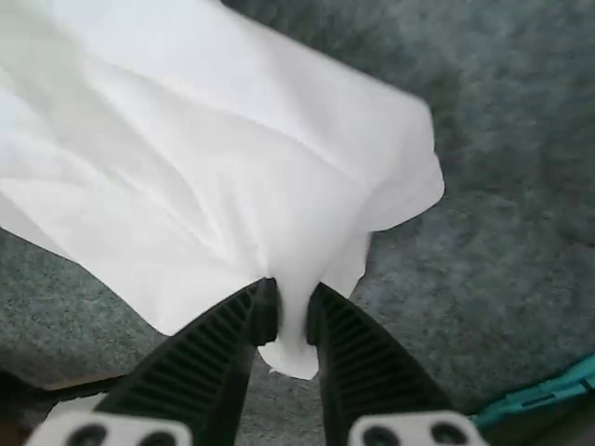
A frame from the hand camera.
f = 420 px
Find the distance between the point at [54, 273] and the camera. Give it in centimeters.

22.8

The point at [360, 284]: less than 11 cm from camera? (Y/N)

N.

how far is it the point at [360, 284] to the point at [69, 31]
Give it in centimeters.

17.4

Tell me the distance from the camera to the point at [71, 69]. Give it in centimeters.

16.7

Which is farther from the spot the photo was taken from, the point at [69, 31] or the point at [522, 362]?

point at [522, 362]

